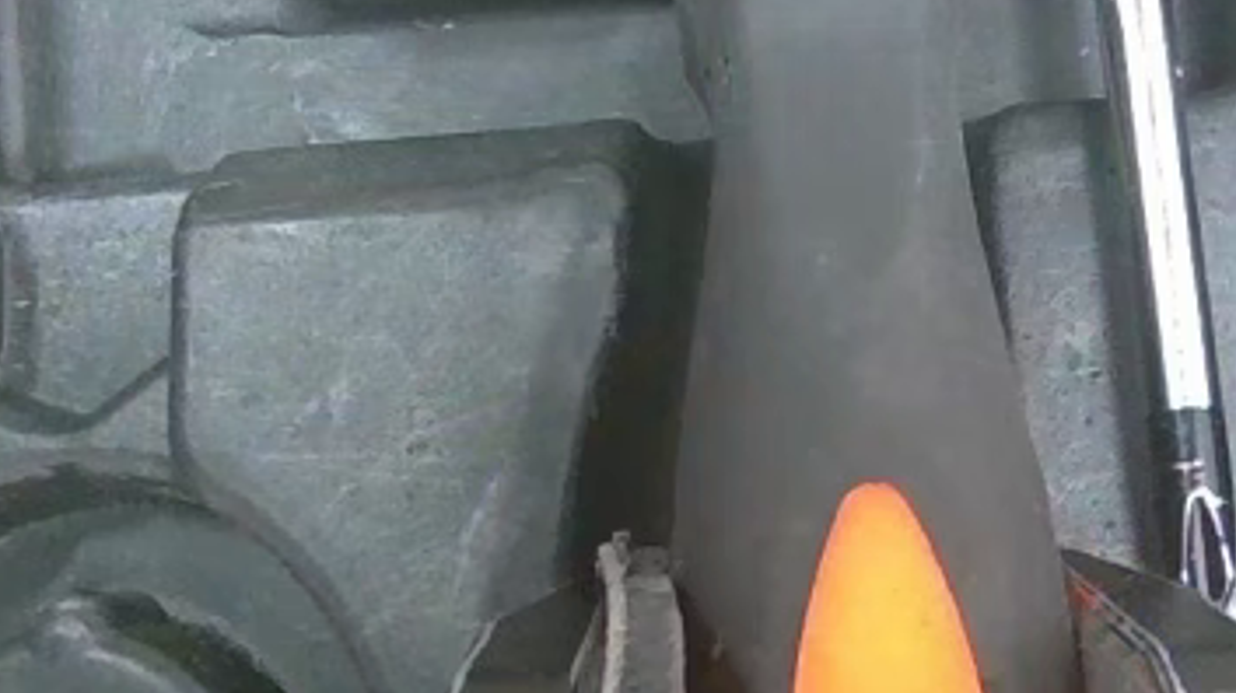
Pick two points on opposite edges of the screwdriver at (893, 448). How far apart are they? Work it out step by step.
Physical span ≈ 2.3 cm
Edge pixels: (676, 459), (1029, 442)
Span in pixels = √((1029 - 676)² + (459 - 442)²) = 353 px
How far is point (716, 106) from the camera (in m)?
0.095
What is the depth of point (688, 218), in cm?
10.8
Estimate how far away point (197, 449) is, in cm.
10.5
